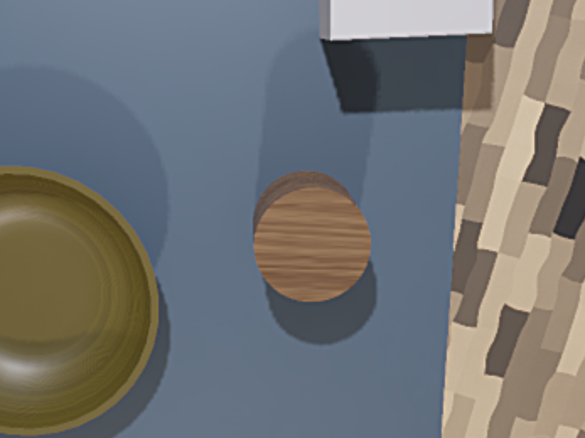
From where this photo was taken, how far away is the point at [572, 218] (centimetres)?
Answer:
42.2
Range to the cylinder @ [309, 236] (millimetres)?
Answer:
371
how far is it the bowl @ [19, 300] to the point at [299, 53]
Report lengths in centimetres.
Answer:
15.1
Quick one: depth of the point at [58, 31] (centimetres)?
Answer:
39.7
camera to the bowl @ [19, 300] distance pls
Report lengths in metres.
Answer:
0.411
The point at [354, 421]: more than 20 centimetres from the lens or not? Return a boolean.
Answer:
true
